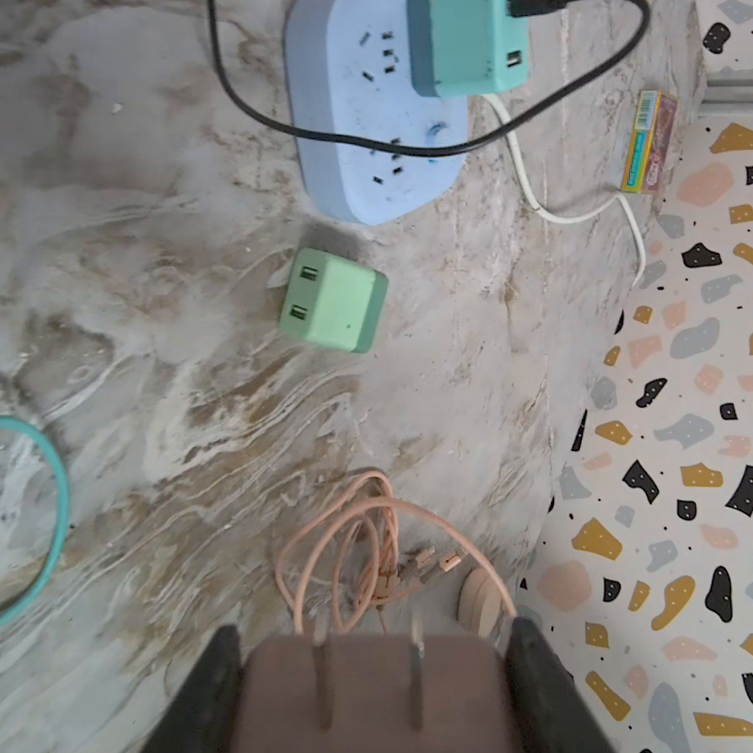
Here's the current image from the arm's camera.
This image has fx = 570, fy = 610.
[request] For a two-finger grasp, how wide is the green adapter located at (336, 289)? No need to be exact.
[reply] ~0.05 metres
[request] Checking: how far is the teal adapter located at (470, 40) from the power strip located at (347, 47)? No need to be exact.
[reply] ~0.05 metres
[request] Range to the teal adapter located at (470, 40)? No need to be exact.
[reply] ~0.23 metres
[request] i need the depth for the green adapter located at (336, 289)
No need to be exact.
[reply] ~0.27 metres
